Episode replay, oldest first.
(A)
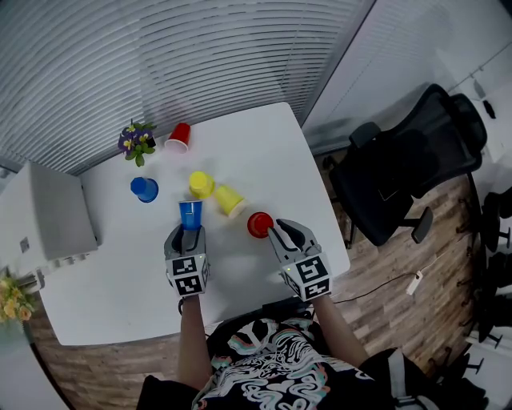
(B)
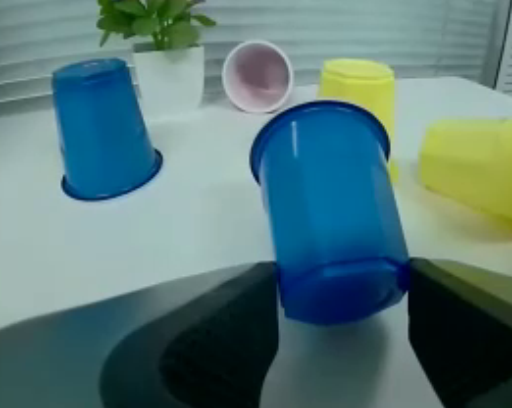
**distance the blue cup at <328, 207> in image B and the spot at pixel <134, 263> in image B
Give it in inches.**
4.2

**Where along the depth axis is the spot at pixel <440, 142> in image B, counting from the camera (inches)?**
6.0

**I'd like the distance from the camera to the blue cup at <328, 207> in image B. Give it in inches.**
4.0

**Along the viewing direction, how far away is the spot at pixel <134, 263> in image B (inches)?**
6.2

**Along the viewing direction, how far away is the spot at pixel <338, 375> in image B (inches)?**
4.3

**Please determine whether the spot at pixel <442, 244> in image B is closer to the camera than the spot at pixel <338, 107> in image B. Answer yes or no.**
no

